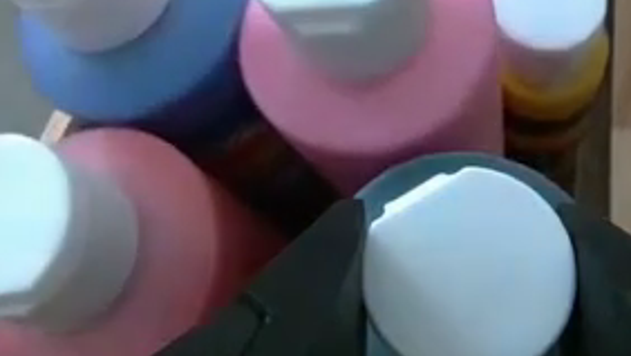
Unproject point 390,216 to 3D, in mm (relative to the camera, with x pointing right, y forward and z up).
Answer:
(9, 90, -5)

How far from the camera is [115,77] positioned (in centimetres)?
13.3

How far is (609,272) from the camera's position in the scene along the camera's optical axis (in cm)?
8.0

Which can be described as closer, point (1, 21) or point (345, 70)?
point (345, 70)

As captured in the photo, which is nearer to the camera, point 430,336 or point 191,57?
point 430,336

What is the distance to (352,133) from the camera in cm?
12.3

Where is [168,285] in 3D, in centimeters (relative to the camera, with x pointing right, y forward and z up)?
(-2.4, 12.4, -1.7)

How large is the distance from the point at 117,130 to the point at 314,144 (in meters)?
0.03

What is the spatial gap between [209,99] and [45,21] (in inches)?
1.19

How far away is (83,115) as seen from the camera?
134mm

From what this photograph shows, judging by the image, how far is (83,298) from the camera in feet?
0.37

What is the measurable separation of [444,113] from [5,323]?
79 mm

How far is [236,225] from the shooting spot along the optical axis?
13.4cm

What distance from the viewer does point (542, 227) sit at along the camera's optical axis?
0.284 ft

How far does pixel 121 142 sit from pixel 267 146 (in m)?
0.03

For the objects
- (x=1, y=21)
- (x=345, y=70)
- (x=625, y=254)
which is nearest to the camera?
(x=625, y=254)

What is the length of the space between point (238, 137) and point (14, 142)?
0.05m

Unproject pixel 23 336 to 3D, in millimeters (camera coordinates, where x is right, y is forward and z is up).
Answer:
(-47, 124, -25)

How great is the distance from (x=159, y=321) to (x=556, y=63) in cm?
10.2

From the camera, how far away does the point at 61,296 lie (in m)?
0.11

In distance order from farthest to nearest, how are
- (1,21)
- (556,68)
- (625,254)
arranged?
(1,21), (556,68), (625,254)

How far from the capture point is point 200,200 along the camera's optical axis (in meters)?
0.13
